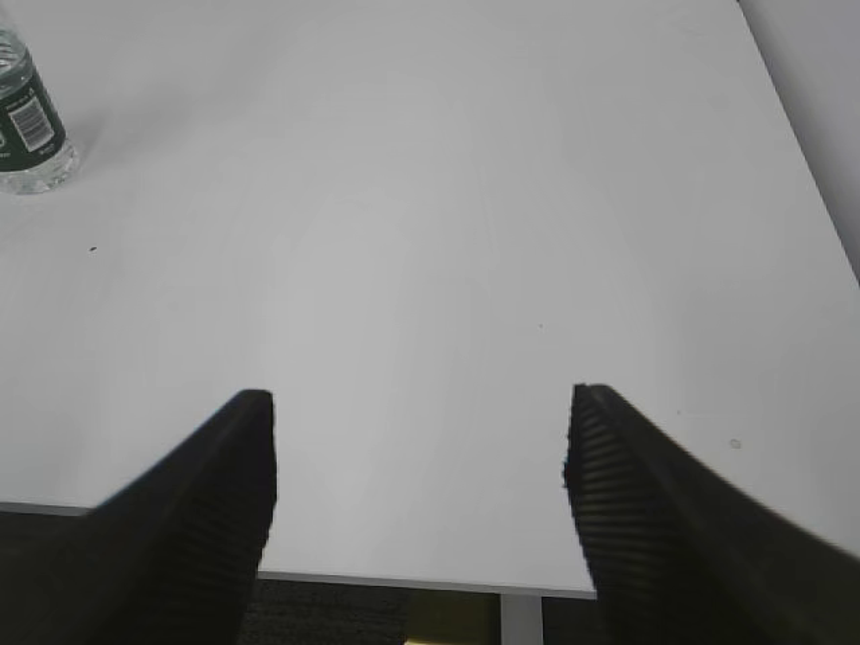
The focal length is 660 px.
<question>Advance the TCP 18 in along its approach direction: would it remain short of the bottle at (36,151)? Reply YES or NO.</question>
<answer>NO</answer>
